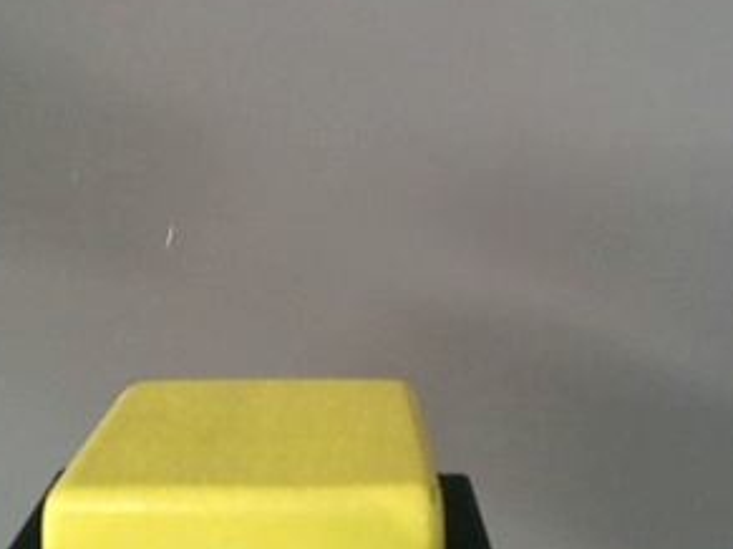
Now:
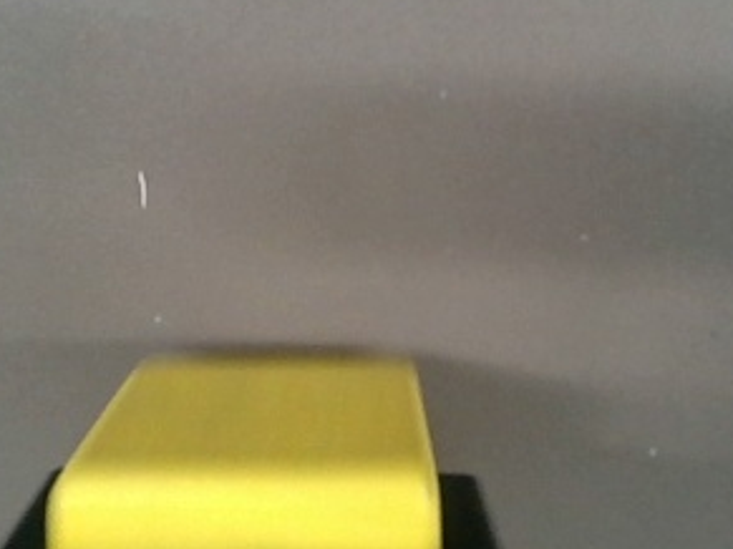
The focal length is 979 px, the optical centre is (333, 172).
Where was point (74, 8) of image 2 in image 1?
[164, 138]
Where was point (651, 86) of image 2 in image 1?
[430, 278]
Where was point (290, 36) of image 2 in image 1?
[265, 191]
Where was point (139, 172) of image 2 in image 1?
[168, 226]
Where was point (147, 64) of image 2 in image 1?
[190, 177]
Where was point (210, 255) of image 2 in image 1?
[189, 279]
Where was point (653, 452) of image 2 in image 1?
hidden
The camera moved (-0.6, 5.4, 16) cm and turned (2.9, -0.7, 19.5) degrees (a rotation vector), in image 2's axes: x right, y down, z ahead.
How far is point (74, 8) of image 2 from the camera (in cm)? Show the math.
Match in image 1: (164, 138)
Lens distortion: small
With the camera's turn undone = (164, 138) rotated by (-2.9, 0.7, -19.5) degrees = (183, 243)
Parallax in y = 243 − 8 = 235 px
Pixels from centre = 243 − 172 = 71 px
Depth = (focal length × move down − pixels from centre × move ahead) ÷ parallax = (979 × 5.4 − 71 × 16) ÷ 235 = (5286.6 − 1136) ÷ 235 = 4150.6 ÷ 235 = 17.7 cm
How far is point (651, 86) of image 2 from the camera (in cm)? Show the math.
Match in image 1: (430, 278)
Lens distortion: small
With the camera's turn undone = (430, 278) rotated by (-2.9, 0.7, -19.5) degrees = (481, 287)
Parallax in y = 287 − 86 = 201 px
Pixels from centre = 287 − 172 = 115 px
Depth = (focal length × move down − pixels from centre × move ahead) ÷ parallax = (979 × 5.4 − 115 × 16) ÷ 201 = (5286.6 − 1840) ÷ 201 = 3446.6 ÷ 201 = 17.1 cm
